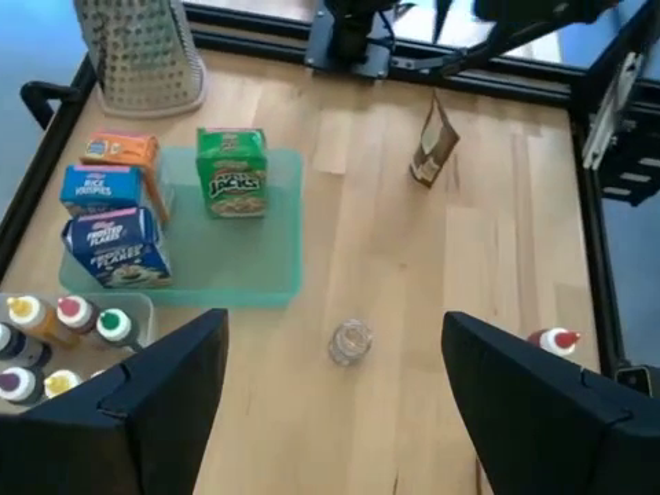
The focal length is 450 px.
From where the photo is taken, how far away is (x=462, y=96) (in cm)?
70.5

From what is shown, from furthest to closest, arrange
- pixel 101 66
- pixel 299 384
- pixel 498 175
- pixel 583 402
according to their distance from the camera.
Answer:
pixel 498 175
pixel 101 66
pixel 299 384
pixel 583 402

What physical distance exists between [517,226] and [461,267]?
0.353ft

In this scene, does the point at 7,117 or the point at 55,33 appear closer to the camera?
the point at 7,117

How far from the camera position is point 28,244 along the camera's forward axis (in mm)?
512

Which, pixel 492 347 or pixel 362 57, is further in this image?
pixel 362 57

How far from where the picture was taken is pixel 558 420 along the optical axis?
0.226 feet

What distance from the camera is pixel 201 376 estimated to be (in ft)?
0.273

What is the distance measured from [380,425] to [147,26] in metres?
0.525

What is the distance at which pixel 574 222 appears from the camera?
0.631 m

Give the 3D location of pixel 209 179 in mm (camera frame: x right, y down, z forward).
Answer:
(-135, -76, 487)

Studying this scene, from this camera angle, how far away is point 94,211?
1.415 ft

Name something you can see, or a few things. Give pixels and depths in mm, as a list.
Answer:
- jar (351, 341): 459 mm

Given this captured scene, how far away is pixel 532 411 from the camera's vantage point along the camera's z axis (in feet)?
0.246

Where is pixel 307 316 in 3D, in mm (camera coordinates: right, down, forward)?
(-28, 82, 522)

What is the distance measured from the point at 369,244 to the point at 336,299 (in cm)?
8.7

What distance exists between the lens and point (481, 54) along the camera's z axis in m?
0.648

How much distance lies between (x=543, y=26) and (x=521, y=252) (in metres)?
0.285
